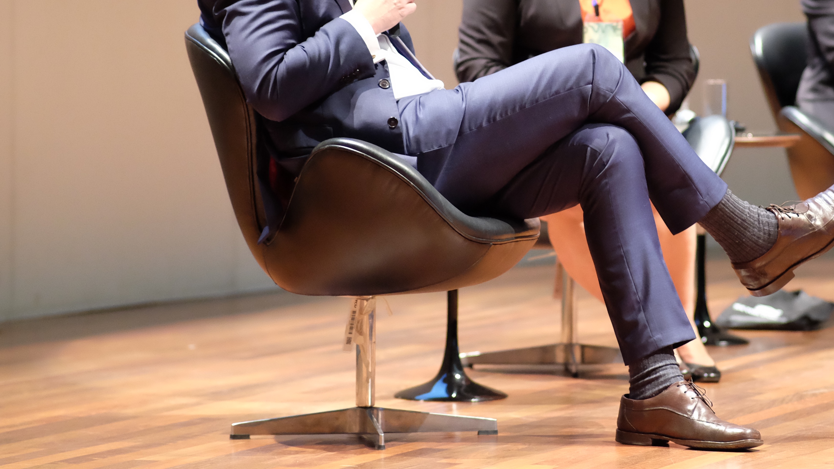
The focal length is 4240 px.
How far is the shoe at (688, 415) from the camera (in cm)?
782.0
